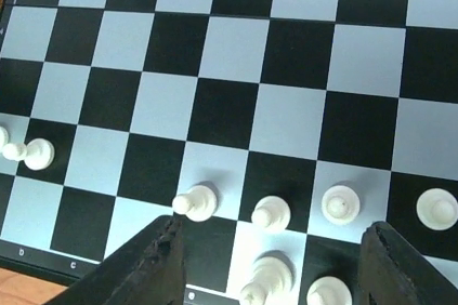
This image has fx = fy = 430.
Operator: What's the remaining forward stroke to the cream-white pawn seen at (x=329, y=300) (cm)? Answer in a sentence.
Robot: In the pointing direction, the distance still to close between the jaws and the cream-white pawn seen at (x=329, y=300) is 3.4 cm.
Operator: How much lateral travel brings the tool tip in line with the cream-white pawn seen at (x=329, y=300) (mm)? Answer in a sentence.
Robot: Relative to the jaws, the side-to-side position of the cream-white pawn seen at (x=329, y=300) is 20 mm to the right.
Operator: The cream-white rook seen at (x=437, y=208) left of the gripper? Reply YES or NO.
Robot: NO.
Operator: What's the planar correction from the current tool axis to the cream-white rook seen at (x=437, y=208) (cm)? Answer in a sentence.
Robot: The in-plane displacement from the gripper axis to the cream-white rook seen at (x=437, y=208) amounts to 6.4 cm to the right and 4.4 cm down.
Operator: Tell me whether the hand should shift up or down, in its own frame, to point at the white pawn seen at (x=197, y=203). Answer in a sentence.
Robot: In the gripper frame, the vertical direction toward the white pawn seen at (x=197, y=203) is down.
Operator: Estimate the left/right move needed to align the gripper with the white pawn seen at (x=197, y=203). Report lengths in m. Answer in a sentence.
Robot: Compared with the fingertips, the white pawn seen at (x=197, y=203) sits off to the side by 0.034 m to the left.
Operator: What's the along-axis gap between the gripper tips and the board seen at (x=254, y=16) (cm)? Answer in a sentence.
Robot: Along where the gripper points, the separation between its tips and the board seen at (x=254, y=16) is 13.2 cm.
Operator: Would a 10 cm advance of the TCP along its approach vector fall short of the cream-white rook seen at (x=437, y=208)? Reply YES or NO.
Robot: NO.
